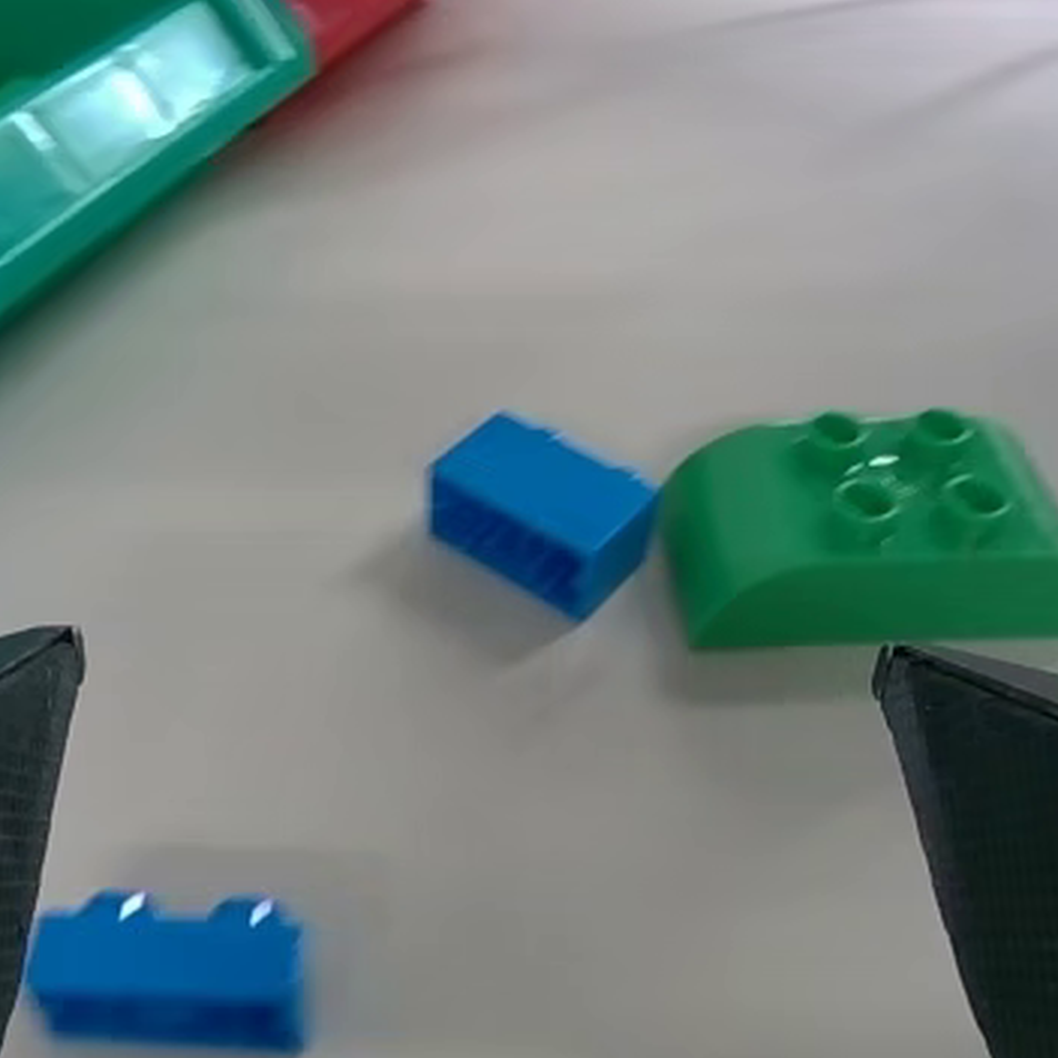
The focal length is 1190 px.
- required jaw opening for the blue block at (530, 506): 2.4 centimetres
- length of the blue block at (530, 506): 3.5 centimetres
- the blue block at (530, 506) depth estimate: 18.4 centimetres
